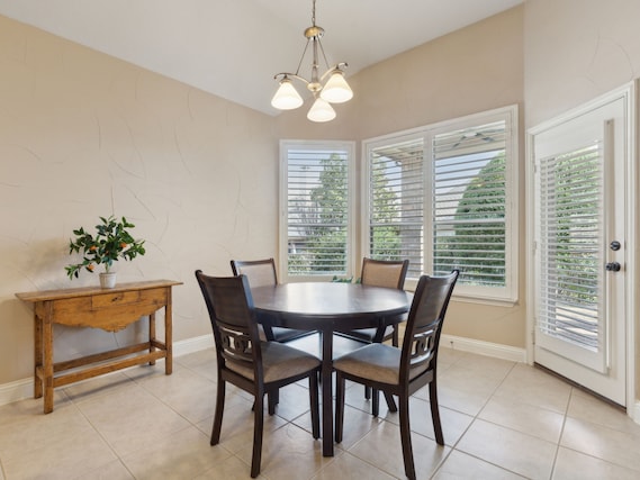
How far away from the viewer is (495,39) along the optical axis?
10.2ft

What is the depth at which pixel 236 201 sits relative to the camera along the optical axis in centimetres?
356

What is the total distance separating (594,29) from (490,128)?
94cm

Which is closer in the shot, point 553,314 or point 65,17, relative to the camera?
point 65,17

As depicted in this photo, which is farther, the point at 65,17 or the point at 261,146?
the point at 261,146

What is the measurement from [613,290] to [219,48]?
3.59m

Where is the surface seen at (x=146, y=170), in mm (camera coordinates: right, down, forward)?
(-1542, -620, 2838)

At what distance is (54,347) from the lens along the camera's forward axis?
233cm

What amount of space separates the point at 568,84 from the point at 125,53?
350 cm

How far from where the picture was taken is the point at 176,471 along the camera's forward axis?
1529 mm

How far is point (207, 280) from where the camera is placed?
1.58 meters

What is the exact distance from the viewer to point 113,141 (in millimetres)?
2623

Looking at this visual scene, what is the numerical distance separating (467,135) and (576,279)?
1.59 meters

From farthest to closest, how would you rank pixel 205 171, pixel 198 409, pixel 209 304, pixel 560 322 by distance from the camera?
1. pixel 205 171
2. pixel 560 322
3. pixel 198 409
4. pixel 209 304

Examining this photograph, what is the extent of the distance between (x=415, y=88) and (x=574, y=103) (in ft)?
4.99

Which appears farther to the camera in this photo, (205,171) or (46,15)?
(205,171)

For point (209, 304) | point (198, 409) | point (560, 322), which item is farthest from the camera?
point (560, 322)

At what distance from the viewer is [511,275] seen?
304 cm

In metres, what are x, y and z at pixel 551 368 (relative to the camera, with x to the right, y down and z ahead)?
(1.84, 1.02, 2.70)

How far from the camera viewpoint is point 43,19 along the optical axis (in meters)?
2.20

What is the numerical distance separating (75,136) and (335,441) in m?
2.79

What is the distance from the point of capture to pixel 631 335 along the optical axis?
6.91ft

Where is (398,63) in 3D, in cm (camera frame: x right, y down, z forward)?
(87, -198, 371)
